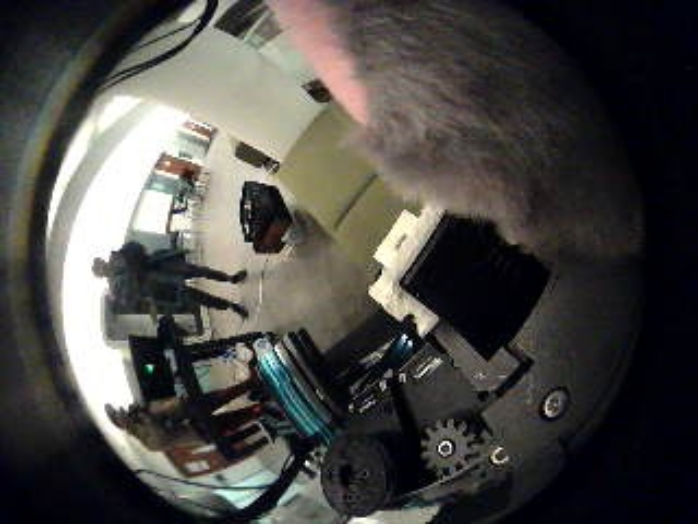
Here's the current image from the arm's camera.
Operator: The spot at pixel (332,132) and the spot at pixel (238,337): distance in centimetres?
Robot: That's roughly 147.7 cm.
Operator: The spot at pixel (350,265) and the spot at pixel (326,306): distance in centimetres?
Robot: That's roughly 34.8 cm.
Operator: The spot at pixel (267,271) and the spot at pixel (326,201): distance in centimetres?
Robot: That's roughly 117.7 cm.
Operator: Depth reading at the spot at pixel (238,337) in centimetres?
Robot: That's 104.6 cm.
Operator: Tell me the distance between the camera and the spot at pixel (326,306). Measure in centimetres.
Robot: Somewhere near 112.6 cm.
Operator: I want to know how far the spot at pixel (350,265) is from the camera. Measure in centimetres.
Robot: 105.6 cm or so.
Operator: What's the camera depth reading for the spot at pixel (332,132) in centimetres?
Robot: I'd estimate 64.2 cm.
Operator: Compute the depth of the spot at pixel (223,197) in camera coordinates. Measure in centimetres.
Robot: Estimated at 252.2 cm.
